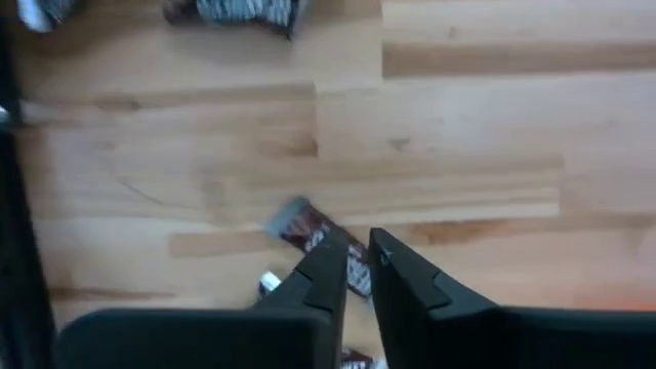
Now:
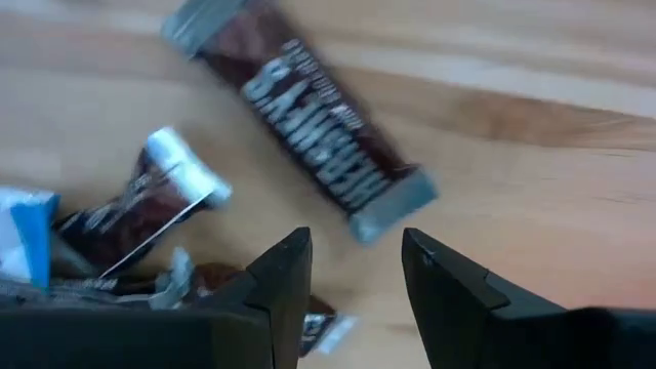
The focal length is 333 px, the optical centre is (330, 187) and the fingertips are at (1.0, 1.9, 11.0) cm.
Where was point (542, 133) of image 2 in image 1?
[456, 236]
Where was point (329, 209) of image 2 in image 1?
[356, 297]
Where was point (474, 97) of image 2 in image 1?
[416, 226]
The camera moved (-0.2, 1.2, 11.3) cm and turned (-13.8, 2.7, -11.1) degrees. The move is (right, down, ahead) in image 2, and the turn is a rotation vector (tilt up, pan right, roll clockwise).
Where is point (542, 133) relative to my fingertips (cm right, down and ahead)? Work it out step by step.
Match in image 1: (456, 236)
Lens distortion: small
Without the rotation = (456, 236) rotated by (13.8, -2.7, 11.1) degrees = (433, 177)
Disparity in x = 433 − 542 = -109 px
Pixels from centre = 433 − 330 = 103 px
Depth = (focal length × move right − pixels from centre × move ahead) / disparity = (333 × (-0.2) − 103 × 11.3) / (-109) = (-66.6 − 1163.9) / (-109) = -1230.5 / (-109) = 11.3 cm
Right of the camera = (x − centre x) × depth / focal length = (542 − 330) × 11.3 / 333 = 7.2 cm
Down from the camera = (y − centre y) × depth / focal length = (133 − 187) × 11.3 / 333 = -1.8 cm
From the fingertips = (right, down, depth) − fingertips = (7.2, -1.8, 11.3) − (1.0, 1.9, 11.0) = (6.2, -3.7, 0.3) cm
Is that point where the fingertips would close? no
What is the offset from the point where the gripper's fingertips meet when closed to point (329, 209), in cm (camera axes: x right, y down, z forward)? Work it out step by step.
Match in image 1: (356, 297)
Lens distortion: small
Without the rotation = (356, 297) rotated by (13.8, -2.7, 11.1) degrees = (326, 215)
Disparity in y = 215 − 209 = 6 px, too small to triangulate
Depth by eye ≈ 12.5 cm
Right of the camera = (x − centre x) × depth / focal length = (329 − 330) × 12.5 / 333 = 0.0 cm
Down from the camera = (y − centre y) × depth / focal length = (209 − 187) × 12.5 / 333 = 0.8 cm
From the fingertips = (right, down, depth) − fingertips = (0.0, 0.8, 12.5) − (1.0, 1.9, 11.0) = (-1.0, -1.1, 1.5) cm
Is that point where the fingertips would close? no
